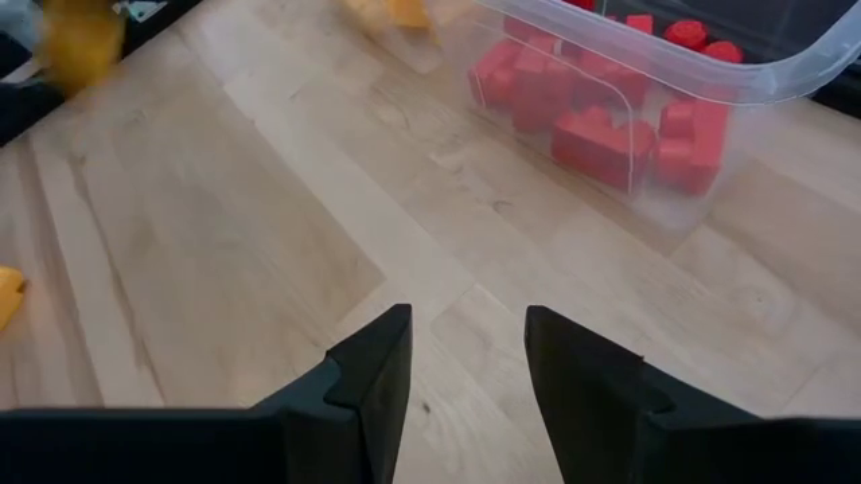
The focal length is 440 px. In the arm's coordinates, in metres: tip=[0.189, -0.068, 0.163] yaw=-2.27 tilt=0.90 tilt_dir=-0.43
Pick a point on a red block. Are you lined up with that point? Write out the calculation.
Red block: pixel (686, 32)
Going straight down, the gripper lands at: (544, 411)
Error right in the picture ≈ 0.134 m
Error up in the picture ≈ 0.248 m
Picture right, in the arm's axes = (cos(yaw), sin(yaw)) = (cos(-2.27), sin(-2.27)) = (-0.644, -0.765)
Picture up, in the arm's axes = (-sin(yaw), cos(yaw)) = (0.765, -0.644)
Move = error right · picture right + error up · picture up = 0.134 · (-0.644, -0.765) + 0.248 · (0.765, -0.644) = (0.103, -0.262) m
Goal = tip + move = (0.189, -0.068) + (0.103, -0.262) = (0.292, -0.330) m
Length of the move = √(0.103² + (-0.262)²) = 0.282 m
Lined up (within 0.02 m)? 0.282 ≥ 0.02, so no
